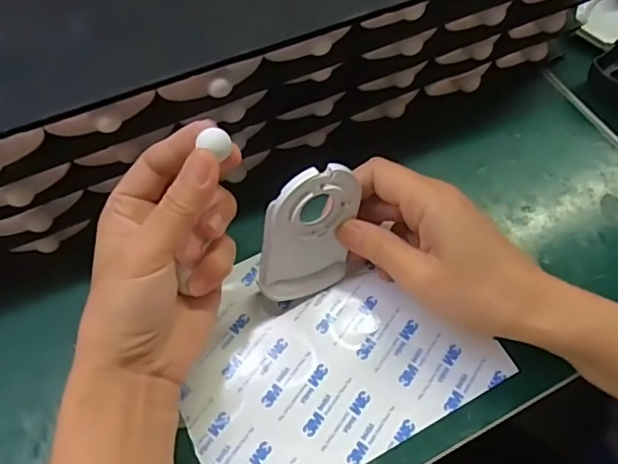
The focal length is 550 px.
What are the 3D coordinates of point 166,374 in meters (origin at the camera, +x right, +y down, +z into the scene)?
(-0.068, 0.068, 0.260)

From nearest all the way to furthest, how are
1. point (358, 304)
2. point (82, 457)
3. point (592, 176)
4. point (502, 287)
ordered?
point (82, 457)
point (502, 287)
point (358, 304)
point (592, 176)

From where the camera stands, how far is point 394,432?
0.956 ft

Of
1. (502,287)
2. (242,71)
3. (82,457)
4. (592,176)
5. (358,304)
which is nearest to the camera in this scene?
(82,457)

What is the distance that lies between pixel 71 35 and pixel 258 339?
19.4cm

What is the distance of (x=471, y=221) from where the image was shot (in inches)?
10.89

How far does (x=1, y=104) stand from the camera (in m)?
0.267

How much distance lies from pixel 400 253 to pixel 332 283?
57 millimetres

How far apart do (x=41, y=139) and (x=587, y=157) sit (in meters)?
0.346

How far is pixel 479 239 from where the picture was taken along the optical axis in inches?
10.81

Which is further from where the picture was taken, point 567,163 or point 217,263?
point 567,163

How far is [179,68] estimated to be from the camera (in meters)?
0.277

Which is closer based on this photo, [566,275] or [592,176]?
[566,275]

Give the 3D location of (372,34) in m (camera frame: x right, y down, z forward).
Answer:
(0.038, -0.120, 0.332)

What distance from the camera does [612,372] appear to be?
27.3 cm

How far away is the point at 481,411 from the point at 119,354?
7.49 inches

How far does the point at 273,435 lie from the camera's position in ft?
0.961

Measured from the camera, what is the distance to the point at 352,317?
32.5cm

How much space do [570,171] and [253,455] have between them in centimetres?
27.5

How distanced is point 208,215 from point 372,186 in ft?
0.298

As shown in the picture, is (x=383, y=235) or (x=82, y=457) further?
(x=383, y=235)

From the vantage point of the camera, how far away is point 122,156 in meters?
0.302

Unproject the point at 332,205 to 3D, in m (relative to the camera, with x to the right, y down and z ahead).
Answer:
(0.013, -0.015, 0.301)
